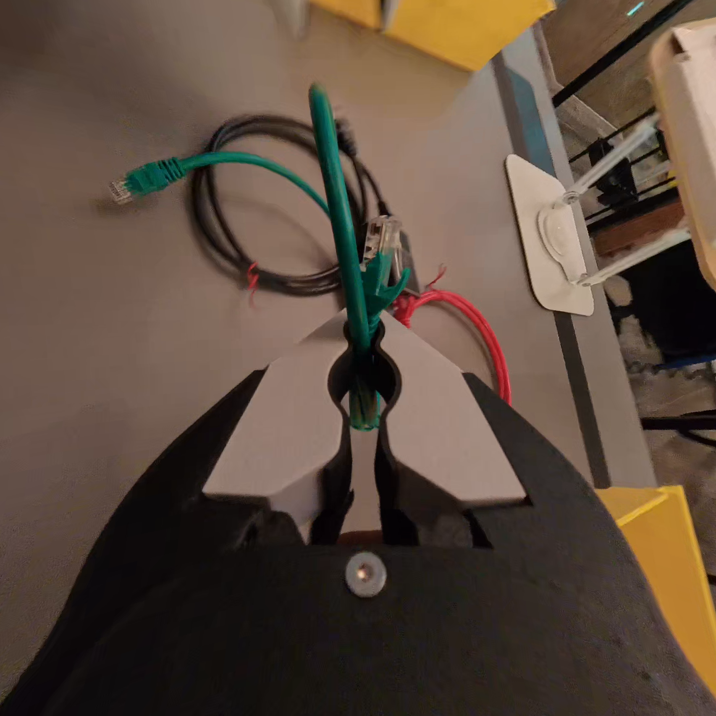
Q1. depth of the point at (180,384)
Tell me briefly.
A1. It's roughly 193 millimeters from the lens.

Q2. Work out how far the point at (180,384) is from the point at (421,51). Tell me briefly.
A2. About 469 millimeters.

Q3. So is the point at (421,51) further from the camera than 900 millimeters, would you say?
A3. No.

